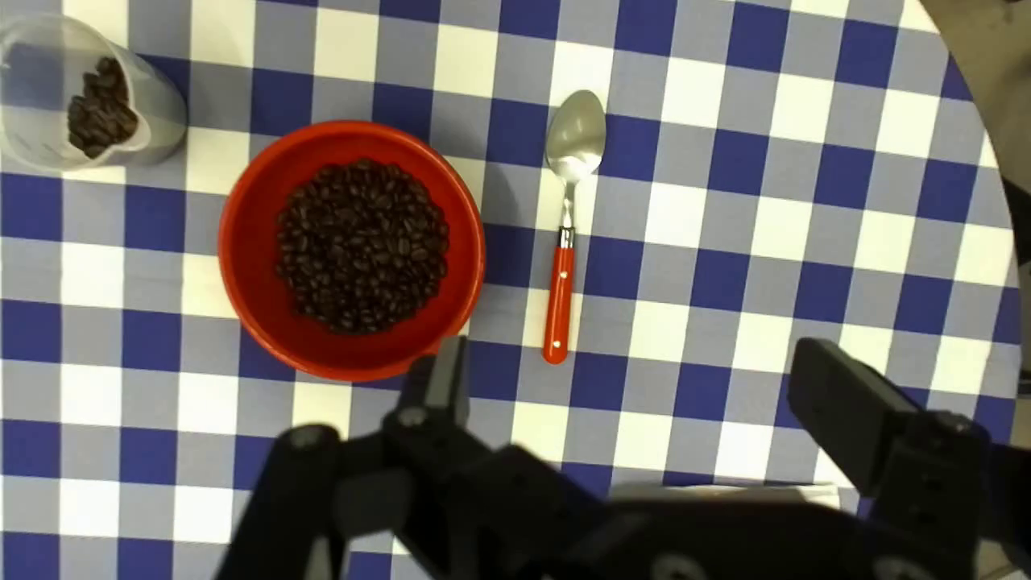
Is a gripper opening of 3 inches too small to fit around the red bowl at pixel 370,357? yep
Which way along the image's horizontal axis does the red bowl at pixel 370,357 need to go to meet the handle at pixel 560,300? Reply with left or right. right
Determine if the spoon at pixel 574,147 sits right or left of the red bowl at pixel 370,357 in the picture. right
